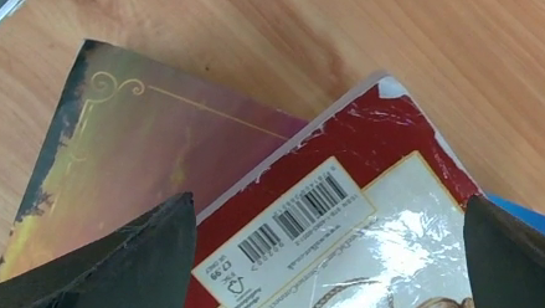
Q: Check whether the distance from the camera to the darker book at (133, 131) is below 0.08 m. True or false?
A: False
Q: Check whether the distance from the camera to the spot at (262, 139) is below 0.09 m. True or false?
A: False
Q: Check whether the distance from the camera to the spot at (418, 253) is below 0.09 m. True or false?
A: False
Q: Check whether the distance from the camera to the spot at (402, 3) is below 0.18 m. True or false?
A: False
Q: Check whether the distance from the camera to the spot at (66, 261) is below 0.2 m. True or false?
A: True
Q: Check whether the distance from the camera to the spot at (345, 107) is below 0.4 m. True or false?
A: True
